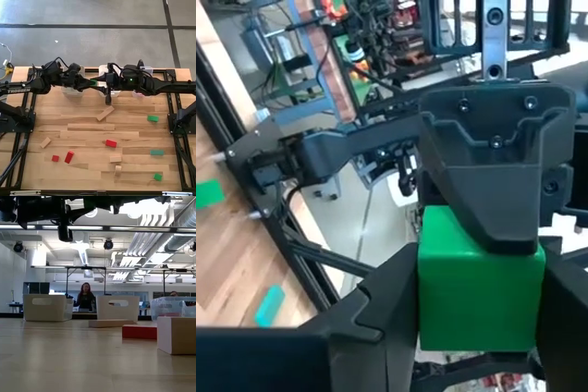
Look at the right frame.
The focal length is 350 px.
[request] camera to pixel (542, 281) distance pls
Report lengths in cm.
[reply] Depth: 8.1 cm.
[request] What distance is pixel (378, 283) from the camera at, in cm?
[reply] 7.7 cm, roughly.
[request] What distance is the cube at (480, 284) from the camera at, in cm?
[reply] Approximately 8.5 cm.
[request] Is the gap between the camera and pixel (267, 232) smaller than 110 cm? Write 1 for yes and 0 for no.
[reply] 1
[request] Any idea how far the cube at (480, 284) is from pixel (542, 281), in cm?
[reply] Just about 1.5 cm.
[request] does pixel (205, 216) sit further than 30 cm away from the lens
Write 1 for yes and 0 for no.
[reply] 1
